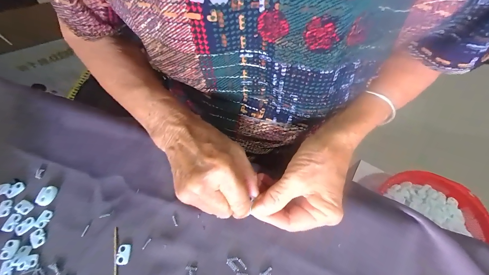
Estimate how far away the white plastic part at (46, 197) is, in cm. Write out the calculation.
Endpoints: (53, 186), (39, 205)
Physical size ≈ 2.8 cm
Size in the image = √((53 - 39)² + (205 - 186)²) = 24 px
Focal length ≈ 220 px
Distance = focal length × physical size / size in the image = 220 × 2.8 / 24 = 25.7 cm
